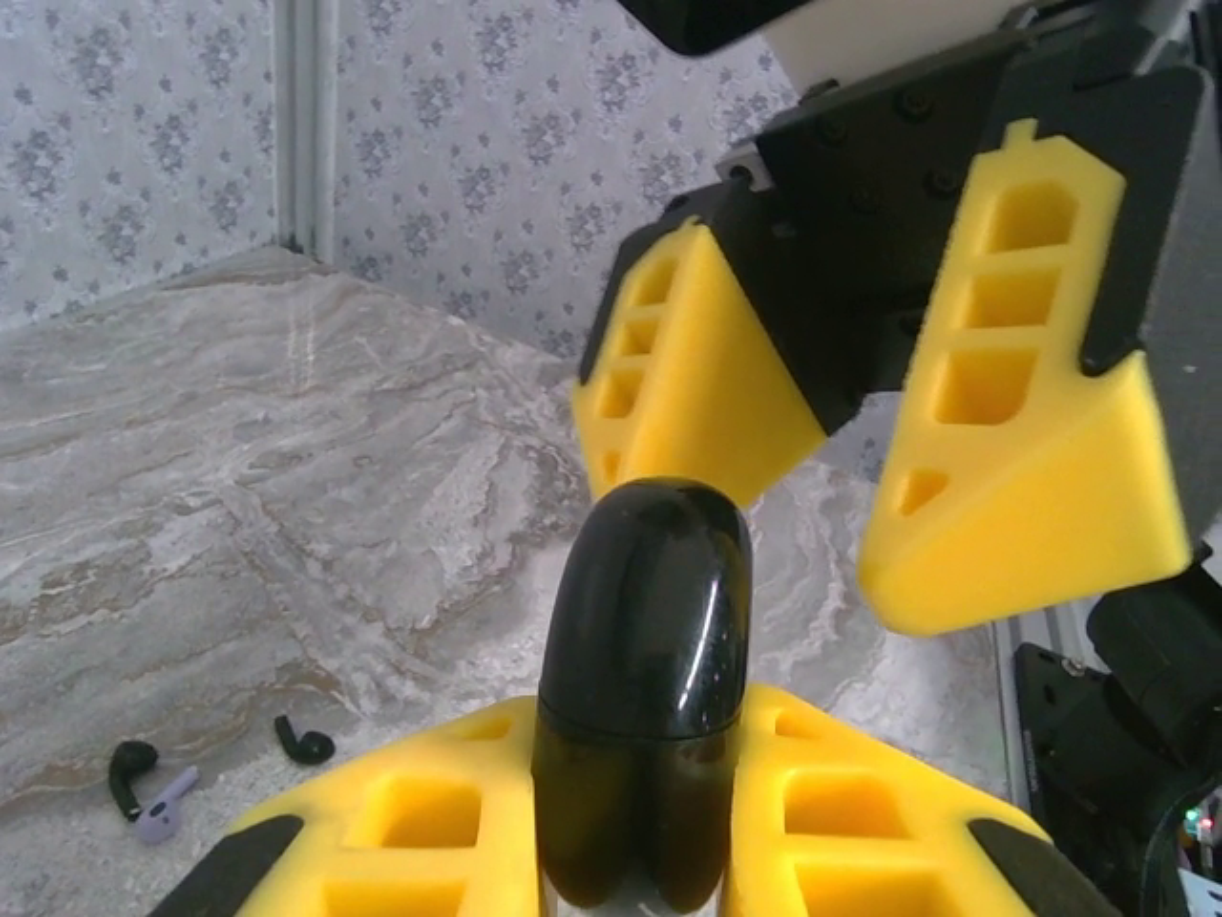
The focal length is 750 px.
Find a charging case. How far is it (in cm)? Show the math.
Pixel: (644, 619)
Opposite edges: (538, 682), (741, 705)
Apparent size = √((741 − 538)² + (705 − 682)²) = 204 px
Actual size ≈ 1.8 cm
Distance from the camera = focal length × actual size ÷ apparent size = 750 × 1.8 ÷ 204 = 6.6 cm
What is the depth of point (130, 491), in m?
0.43
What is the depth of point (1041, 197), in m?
0.09
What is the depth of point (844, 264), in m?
0.15
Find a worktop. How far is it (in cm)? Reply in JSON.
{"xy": [289, 480], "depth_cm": 47.1}
